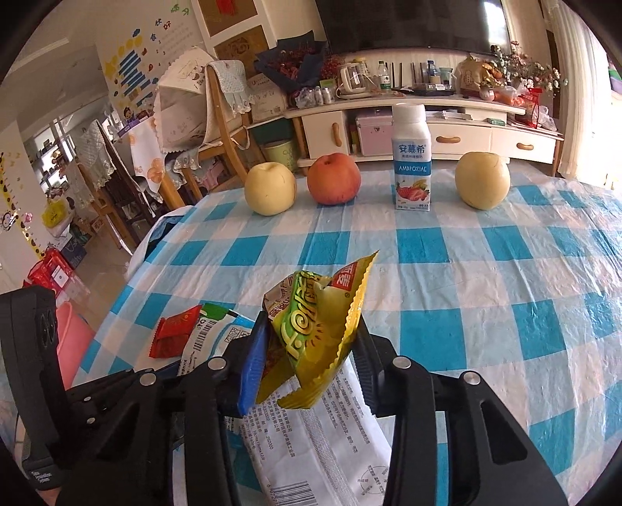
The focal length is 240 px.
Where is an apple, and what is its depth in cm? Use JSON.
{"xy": [271, 183], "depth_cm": 31.6}
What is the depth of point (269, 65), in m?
1.065
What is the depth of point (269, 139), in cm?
142.4
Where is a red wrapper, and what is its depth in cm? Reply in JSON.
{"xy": [173, 331], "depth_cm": 20.2}
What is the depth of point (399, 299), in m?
0.203
